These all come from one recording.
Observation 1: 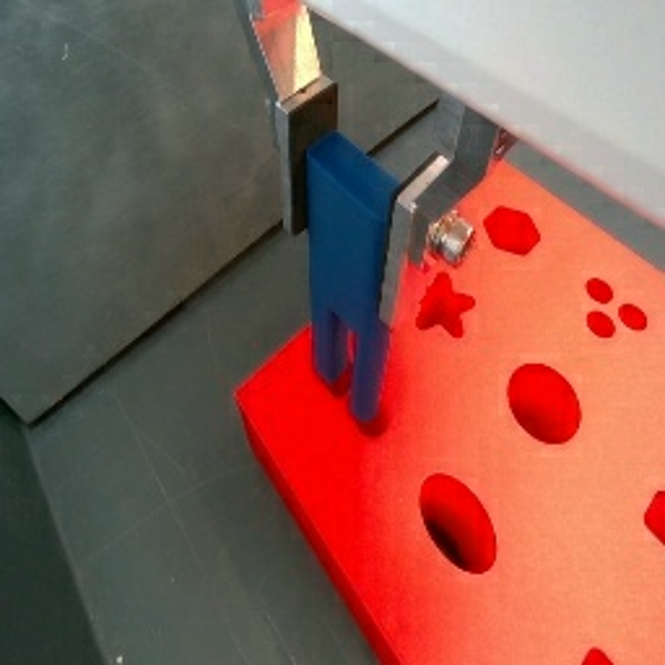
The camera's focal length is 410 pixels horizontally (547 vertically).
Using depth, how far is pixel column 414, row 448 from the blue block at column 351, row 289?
around 7.9 cm
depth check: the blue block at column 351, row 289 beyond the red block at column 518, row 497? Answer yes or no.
no
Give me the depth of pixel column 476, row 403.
around 20.4 cm
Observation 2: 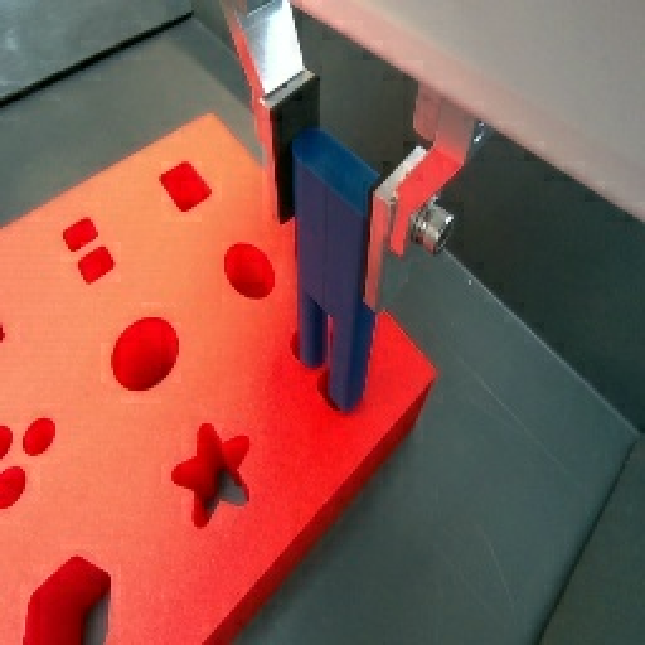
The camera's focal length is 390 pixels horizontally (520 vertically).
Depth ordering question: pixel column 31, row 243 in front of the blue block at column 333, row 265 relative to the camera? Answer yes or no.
no
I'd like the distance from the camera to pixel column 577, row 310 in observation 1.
around 22.9 cm
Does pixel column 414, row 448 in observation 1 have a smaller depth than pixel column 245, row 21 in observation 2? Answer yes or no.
no
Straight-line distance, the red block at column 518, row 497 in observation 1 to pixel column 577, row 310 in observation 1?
around 9.8 cm
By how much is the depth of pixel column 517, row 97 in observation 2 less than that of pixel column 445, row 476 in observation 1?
12.4 cm
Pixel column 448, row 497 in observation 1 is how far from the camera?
around 19.5 cm
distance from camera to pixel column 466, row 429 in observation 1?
around 19.8 cm
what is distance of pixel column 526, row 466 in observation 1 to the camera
around 18.9 cm
